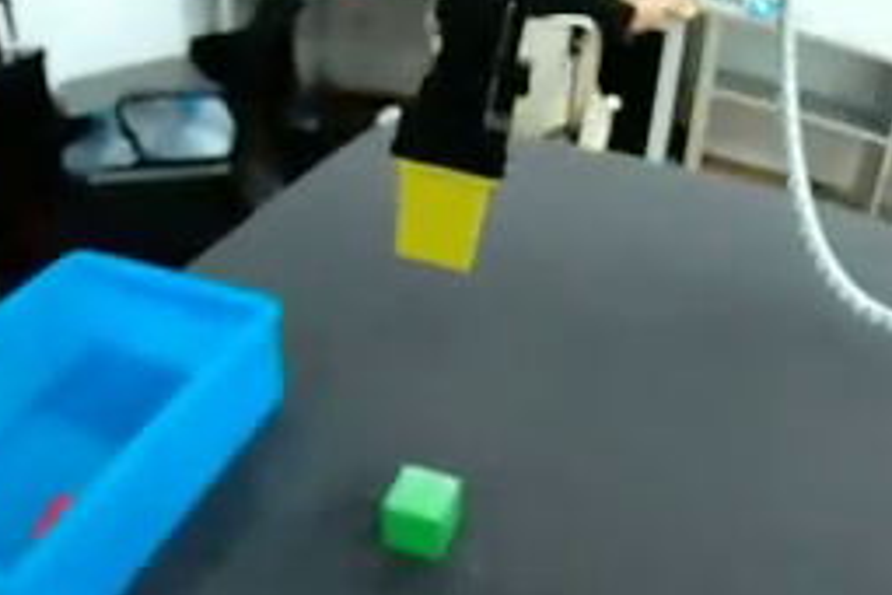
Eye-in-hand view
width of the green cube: 4 centimetres.
